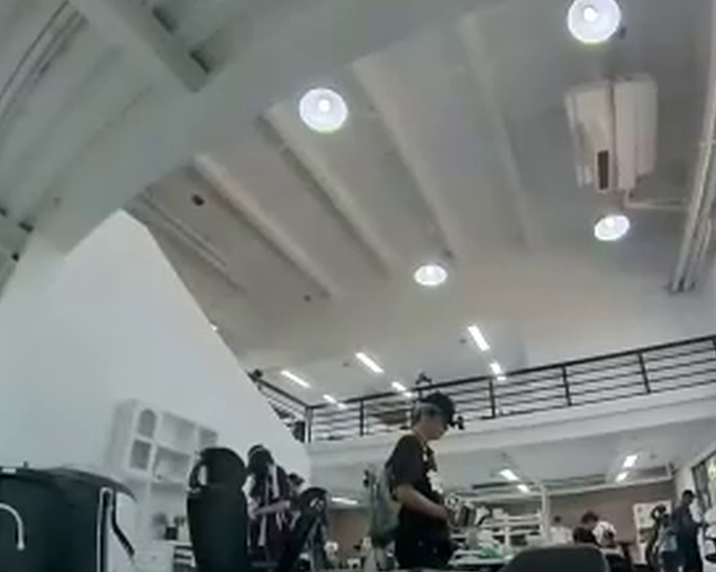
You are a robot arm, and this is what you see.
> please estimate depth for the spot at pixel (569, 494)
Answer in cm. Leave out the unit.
600
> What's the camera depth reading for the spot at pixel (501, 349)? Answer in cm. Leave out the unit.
705
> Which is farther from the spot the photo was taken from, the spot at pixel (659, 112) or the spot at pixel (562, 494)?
spot at pixel (562, 494)
